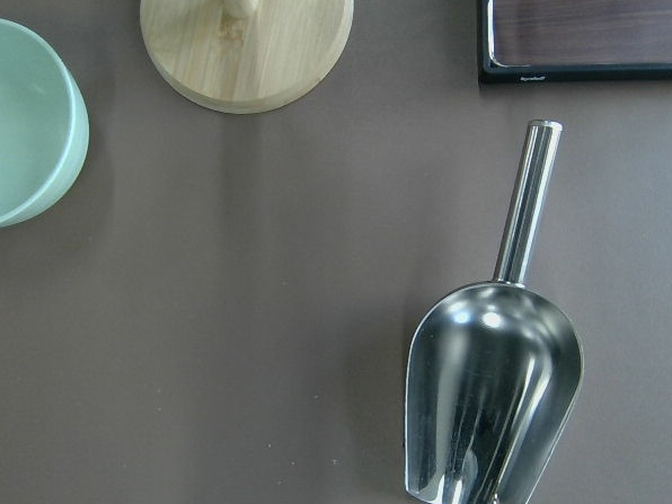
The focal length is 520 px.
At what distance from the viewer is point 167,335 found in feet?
1.155

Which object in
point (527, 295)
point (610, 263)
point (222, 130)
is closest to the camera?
point (527, 295)

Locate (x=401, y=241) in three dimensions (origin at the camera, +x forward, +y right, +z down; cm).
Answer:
(34.8, 4.4, -0.7)

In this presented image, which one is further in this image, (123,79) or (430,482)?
(123,79)

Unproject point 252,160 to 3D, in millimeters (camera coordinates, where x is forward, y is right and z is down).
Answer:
(361, -58, -63)

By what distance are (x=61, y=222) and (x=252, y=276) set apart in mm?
142

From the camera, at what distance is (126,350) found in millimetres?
353

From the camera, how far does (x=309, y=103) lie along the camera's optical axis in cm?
36.3

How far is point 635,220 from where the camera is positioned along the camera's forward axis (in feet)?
1.110

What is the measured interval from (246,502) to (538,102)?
328 mm

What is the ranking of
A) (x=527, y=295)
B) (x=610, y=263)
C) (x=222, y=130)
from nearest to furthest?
(x=527, y=295)
(x=610, y=263)
(x=222, y=130)

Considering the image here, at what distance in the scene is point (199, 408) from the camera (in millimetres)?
345

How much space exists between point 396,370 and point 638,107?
0.237m

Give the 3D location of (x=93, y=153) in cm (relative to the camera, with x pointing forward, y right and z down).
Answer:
(36.9, -17.2, -6.9)

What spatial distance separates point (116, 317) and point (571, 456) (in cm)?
31.0

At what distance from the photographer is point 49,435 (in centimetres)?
35.0

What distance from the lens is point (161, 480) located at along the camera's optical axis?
342mm

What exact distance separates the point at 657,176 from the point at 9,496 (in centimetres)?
48.1

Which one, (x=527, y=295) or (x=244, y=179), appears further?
(x=244, y=179)

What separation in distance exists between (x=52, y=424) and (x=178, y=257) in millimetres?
141

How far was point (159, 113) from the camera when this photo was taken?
0.369 meters

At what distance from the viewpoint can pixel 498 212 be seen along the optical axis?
34.5cm

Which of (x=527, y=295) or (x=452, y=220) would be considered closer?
(x=527, y=295)
